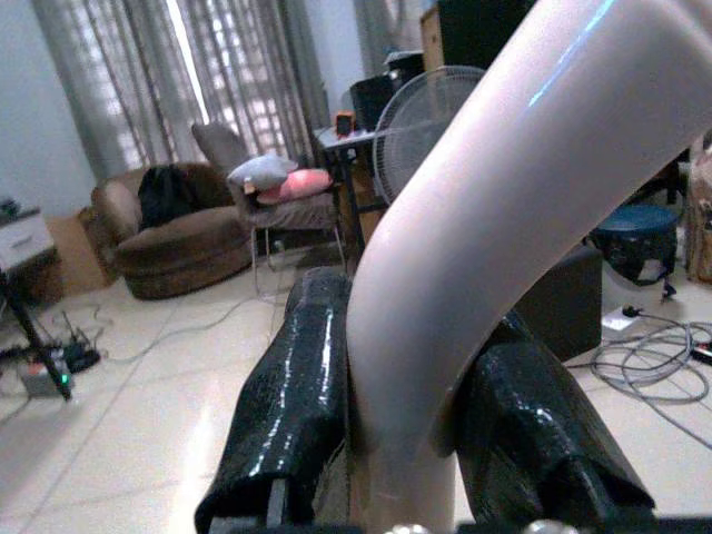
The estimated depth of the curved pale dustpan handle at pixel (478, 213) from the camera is 58 millimeters.
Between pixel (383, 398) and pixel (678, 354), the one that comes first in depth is pixel (383, 398).
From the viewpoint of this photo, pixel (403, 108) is 1070 millimeters away.
